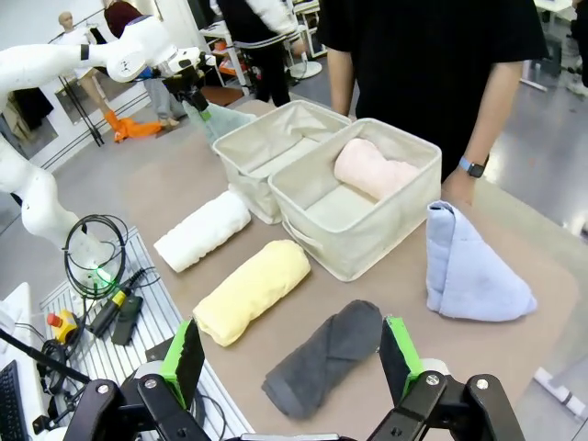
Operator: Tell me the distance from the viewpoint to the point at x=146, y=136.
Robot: 329.9 cm.
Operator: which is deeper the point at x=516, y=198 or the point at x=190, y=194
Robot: The point at x=516, y=198.
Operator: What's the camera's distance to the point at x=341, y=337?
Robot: 46.0 cm.
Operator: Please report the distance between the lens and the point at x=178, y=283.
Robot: 69.3 cm.
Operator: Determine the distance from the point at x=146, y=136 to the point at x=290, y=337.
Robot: 338.6 cm.
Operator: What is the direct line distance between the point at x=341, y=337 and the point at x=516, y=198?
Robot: 177.0 cm.
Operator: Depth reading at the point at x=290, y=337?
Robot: 55.6 cm.
